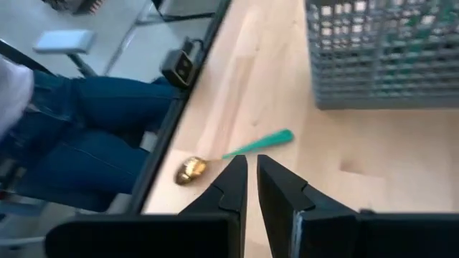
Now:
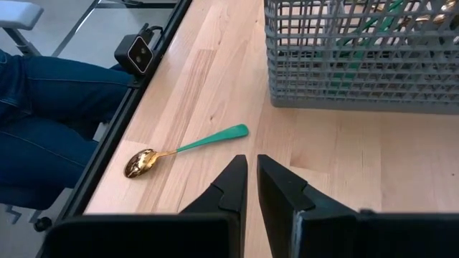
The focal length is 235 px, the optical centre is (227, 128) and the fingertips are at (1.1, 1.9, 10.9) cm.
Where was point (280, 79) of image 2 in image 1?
[325, 82]
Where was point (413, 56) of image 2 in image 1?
out of view
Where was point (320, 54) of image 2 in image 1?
[369, 53]
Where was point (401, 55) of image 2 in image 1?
out of view
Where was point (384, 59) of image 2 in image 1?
[448, 50]
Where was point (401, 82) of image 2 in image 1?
out of view
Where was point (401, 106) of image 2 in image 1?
out of view
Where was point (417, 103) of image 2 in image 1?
out of view
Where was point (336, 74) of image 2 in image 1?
[389, 71]
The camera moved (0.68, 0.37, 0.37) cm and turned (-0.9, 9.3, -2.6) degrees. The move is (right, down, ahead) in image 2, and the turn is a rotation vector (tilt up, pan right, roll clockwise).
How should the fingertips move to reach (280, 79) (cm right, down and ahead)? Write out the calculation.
Same point in image 1: (325, 82)
Lens distortion: small
With the camera's turn undone = (325, 82) rotated by (0.9, -9.3, 2.6) degrees = (285, 84)
Shift in x = 285 − 280 = 5 px, too small to triangulate
Depth by eye ≈ 27.4 cm
Right of the camera = (x − centre x) × depth ÷ focal length = (280 − 227) × 27.4 ÷ 235 = 6.2 cm
Down from the camera = (y − centre y) × depth ÷ focal length = (79 − 128) × 27.4 ÷ 235 = -5.7 cm
Offset = (right, down, depth) − fingertips = (6.2, -5.7, 27.4) − (1.1, 1.9, 10.9) = (5.1, -7.6, 16.5) cm
Is that point where the fingertips would close? no
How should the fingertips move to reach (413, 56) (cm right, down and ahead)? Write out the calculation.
Same point in image 1: out of view, so can't triangulate
Depth by eye ≈ 22.5 cm
Right of the camera ≈ 18.0 cm
Down from the camera ≈ -6.9 cm
Offset = (right, down, depth) − fingertips = (18.0, -6.9, 22.5) − (1.1, 1.9, 10.9) = (16.9, -8.8, 11.6) cm
Is that point where the fingertips would close? no
